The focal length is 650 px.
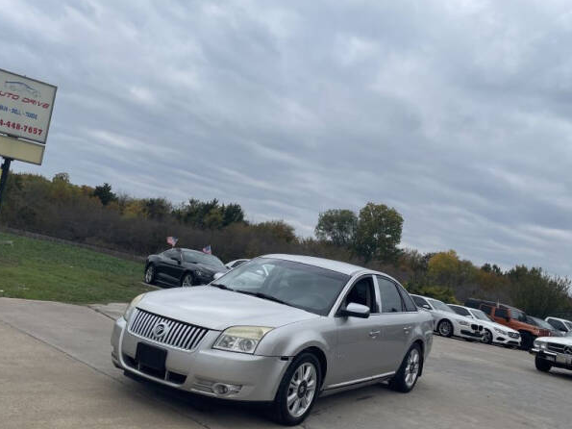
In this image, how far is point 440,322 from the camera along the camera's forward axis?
24.8m

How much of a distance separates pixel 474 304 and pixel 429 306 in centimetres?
777

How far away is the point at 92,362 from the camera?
292 inches

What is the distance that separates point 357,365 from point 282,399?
1.61 metres

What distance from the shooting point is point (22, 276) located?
49.8 ft

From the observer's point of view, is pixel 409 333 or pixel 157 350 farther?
pixel 409 333

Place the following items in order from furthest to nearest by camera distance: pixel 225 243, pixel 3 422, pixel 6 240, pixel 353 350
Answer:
pixel 225 243
pixel 6 240
pixel 353 350
pixel 3 422

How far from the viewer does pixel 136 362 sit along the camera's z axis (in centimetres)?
604

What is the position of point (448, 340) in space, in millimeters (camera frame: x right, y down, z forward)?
(5521, 4265, 21892)

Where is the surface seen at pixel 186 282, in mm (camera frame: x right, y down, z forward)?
(-3204, 2183, 20959)

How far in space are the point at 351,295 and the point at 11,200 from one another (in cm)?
7002

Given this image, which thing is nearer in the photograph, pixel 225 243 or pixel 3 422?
pixel 3 422

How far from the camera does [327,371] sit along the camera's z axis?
21.5ft

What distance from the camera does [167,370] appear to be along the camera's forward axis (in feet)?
18.8

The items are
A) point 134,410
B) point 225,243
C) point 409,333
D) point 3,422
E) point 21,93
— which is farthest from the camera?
point 225,243

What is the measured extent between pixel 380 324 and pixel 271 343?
90.6 inches

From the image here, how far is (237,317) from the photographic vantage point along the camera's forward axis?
5.88 meters

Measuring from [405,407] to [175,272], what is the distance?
14.3 meters

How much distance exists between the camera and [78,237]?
60.8 meters

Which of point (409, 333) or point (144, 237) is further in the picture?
point (144, 237)

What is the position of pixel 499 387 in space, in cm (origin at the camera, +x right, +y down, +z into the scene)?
(373, 302, 1122)

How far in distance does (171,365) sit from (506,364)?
12777 millimetres

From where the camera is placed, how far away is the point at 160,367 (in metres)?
5.77
